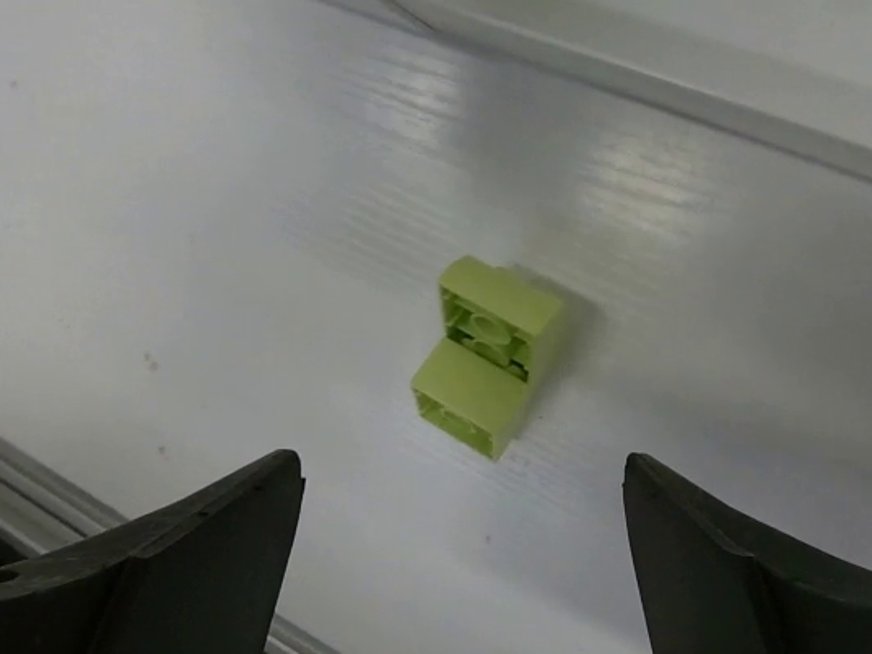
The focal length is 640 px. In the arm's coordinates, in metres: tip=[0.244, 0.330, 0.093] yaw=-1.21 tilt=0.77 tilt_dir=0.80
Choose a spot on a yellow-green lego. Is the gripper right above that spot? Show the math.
Yellow-green lego: pixel (482, 373)
Spot straight below the gripper: (552, 404)
Offset right in the picture ~ -0.014 m
Offset up in the picture ~ 0.014 m
Picture right, in the arm's axes = (cos(yaw), sin(yaw)) = (cos(-1.21), sin(-1.21)) = (0.353, -0.936)
Picture up, in the arm's axes = (-sin(yaw), cos(yaw)) = (0.936, 0.353)
Move = offset right * picture right + offset up * picture up = -0.014 * (0.353, -0.936) + 0.014 * (0.936, 0.353) = (0.008, 0.018) m
Goal = tip + move = (0.244, 0.330) + (0.008, 0.018) = (0.252, 0.348) m
Length of the move = sqrt(0.008**2 + 0.018**2) = 0.01970 m
Lined up (within 0.02 m)? 0.01970 < 0.02, so yes
